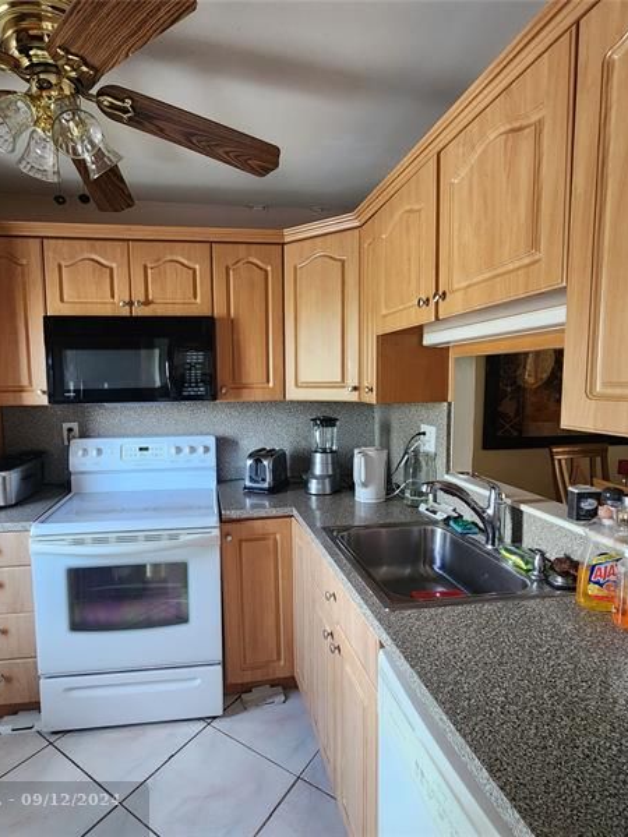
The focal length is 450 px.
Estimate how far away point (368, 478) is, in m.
1.98
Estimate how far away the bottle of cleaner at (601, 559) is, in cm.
102.1
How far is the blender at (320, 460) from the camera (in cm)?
217.2
